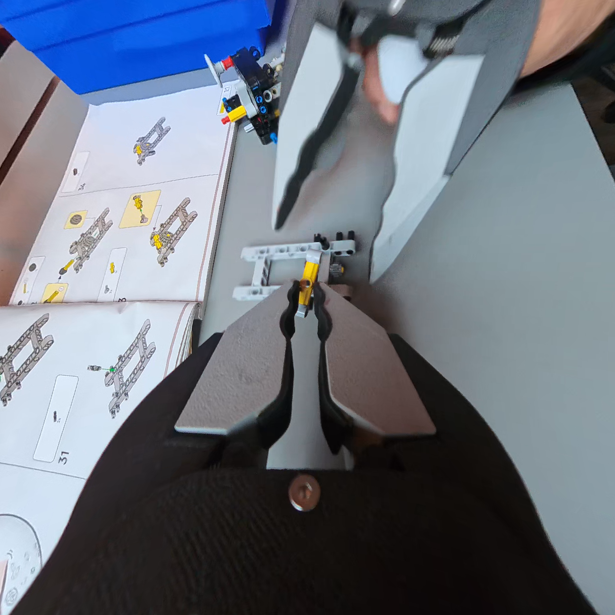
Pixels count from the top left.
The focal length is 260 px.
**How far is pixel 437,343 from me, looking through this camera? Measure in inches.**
6.3 in

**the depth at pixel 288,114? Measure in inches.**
5.7 in

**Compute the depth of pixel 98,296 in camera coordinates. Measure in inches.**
8.6 in

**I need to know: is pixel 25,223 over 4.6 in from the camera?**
Yes

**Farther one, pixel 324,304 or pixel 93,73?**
Pixel 93,73

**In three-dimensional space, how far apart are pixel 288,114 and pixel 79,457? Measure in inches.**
9.7 in

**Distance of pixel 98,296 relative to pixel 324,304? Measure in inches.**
8.2 in

